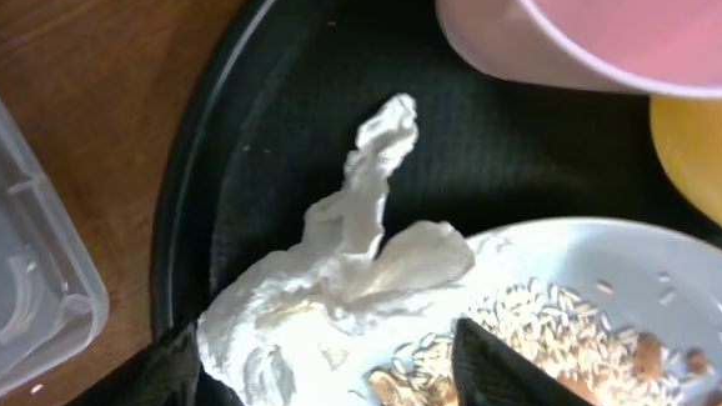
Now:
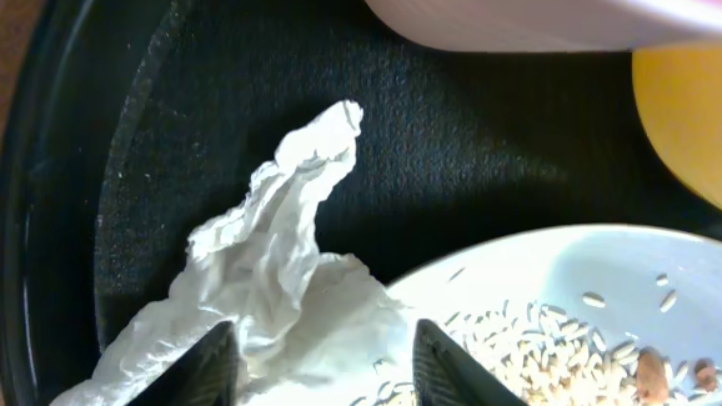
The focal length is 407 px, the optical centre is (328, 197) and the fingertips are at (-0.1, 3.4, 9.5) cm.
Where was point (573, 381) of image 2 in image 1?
[581, 350]
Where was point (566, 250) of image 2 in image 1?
[585, 240]
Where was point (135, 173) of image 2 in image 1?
[257, 148]
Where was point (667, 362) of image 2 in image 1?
[663, 346]
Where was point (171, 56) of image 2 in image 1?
[297, 65]
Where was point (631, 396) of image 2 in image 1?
[629, 370]
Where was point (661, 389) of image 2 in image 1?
[655, 367]
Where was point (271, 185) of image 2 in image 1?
[358, 167]
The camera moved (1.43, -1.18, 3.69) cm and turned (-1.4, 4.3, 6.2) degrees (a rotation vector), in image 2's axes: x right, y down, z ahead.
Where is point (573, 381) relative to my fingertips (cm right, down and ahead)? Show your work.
Same point in image 1: (581, 350)
Lens distortion: small
Without the rotation = (581, 350) rotated by (1.4, -4.3, -6.2) degrees = (552, 307)
Parallax in y = 307 - 381 = -74 px
Pixels from centre = 307 - 197 = 110 px
Depth = (focal length · move down - pixels from centre · move ahead) / parallax = (407 · (-1.18) - 110 · 3.69) / (-74) = (-480.26 - 405.9) / (-74) = -886.16 / (-74) = 12.0 cm
Right of the camera = (x - centre x) · depth / focal length = (573 - 328) · 12.0 / 407 = 7.2 cm
Down from the camera = (y - centre y) · depth / focal length = (381 - 197) · 12.0 / 407 = 5.4 cm
From the fingertips = (right, down, depth) - fingertips = (7.2, 5.4, 12.0) - (-0.1, 3.4, 9.5) = (7.3, 2.0, 2.5) cm
Between the fingers? no
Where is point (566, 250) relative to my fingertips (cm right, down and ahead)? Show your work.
Same point in image 1: (585, 240)
Lens distortion: small
Without the rotation = (585, 240) rotated by (1.4, -4.3, -6.2) degrees = (546, 203)
Parallax in y = 203 - 250 = -47 px
Pixels from centre = 203 - 197 = 6 px
Depth = (focal length · move down - pixels from centre · move ahead) / parallax = (407 · (-1.18) - 6 · 3.69) / (-47) = (-480.26 - 22.14) / (-47) = -502.4 / (-47) = 10.7 cm
Right of the camera = (x - centre x) · depth / focal length = (566 - 328) · 10.7 / 407 = 6.3 cm
Down from the camera = (y - centre y) · depth / focal length = (250 - 197) · 10.7 / 407 = 1.4 cm
From the fingertips = (right, down, depth) - fingertips = (6.3, 1.4, 10.7) - (-0.1, 3.4, 9.5) = (6.4, -2.0, 1.2) cm
Between the fingers? no
